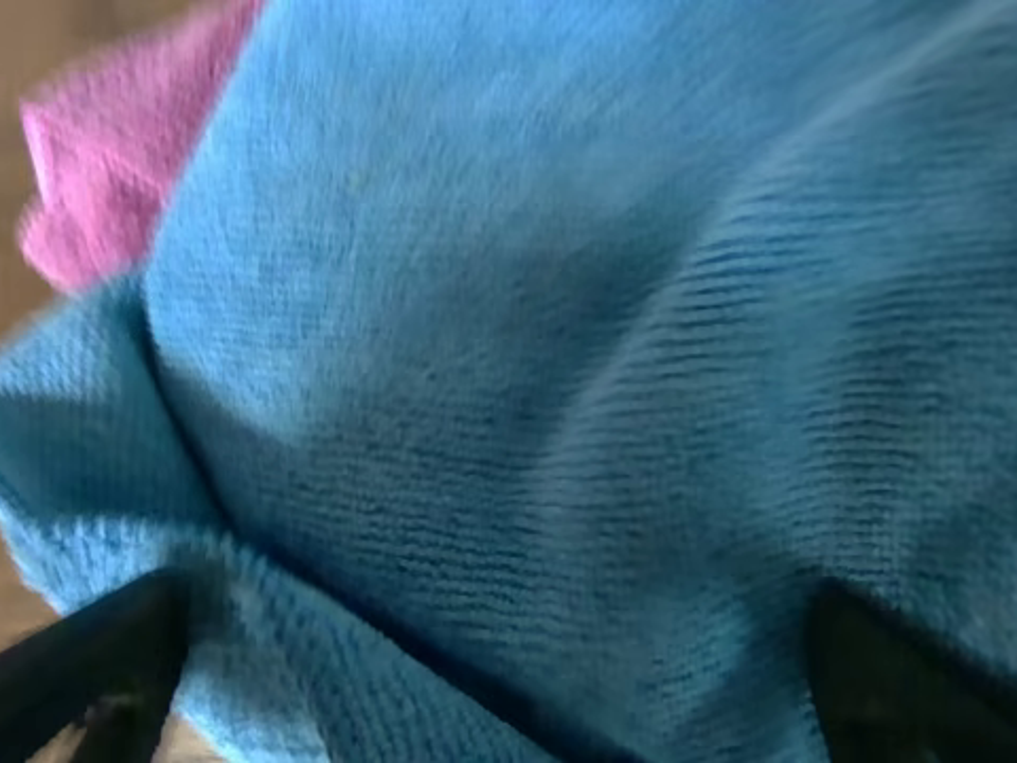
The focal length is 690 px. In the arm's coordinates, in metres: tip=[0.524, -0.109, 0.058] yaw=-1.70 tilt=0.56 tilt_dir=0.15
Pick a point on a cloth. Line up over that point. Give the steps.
Cloth: pixel (520, 242)
Spot straight below the gripper: (485, 631)
Offset right in the image ≈ 0.004 m
Offset up in the image ≈ 0.055 m
Image right, in the arm's axes = (cos(yaw), sin(yaw)) = (cos(-1.70), sin(-1.70)) = (-0.129, -0.992)
Image up, in the arm's axes = (-sin(yaw), cos(yaw)) = (0.992, -0.129)
Move = offset right × image right + offset up × image up = 0.004 × (-0.129, -0.992) + 0.055 × (0.992, -0.129) = (0.054, -0.011) m
Goal = tip + move = (0.524, -0.109) + (0.054, -0.011) = (0.578, -0.120) m
Length of the move = √(0.054² + (-0.011)²) = 0.055 m
Already lined up (within 0.02 m)? 0.055 ≥ 0.02, so no
